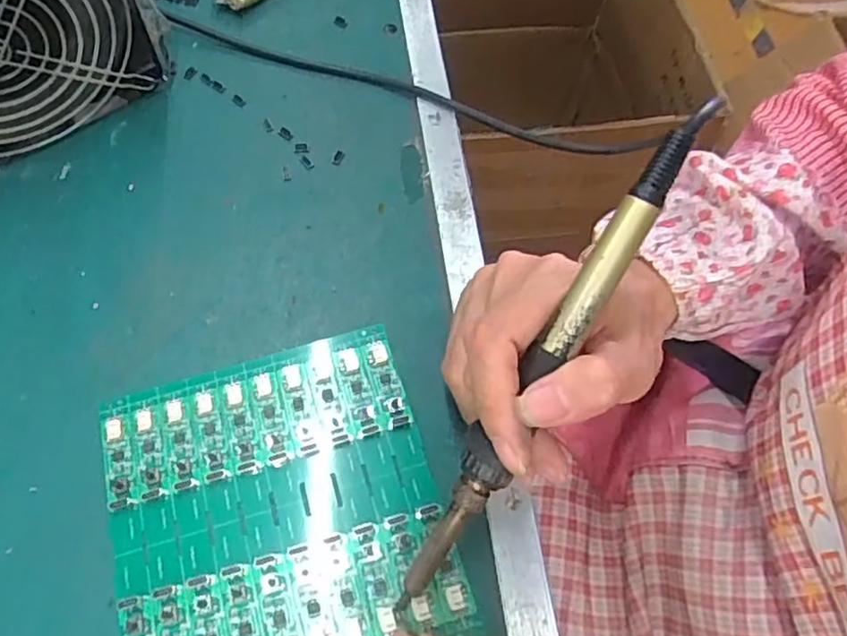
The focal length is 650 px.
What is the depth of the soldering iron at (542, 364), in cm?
24.1
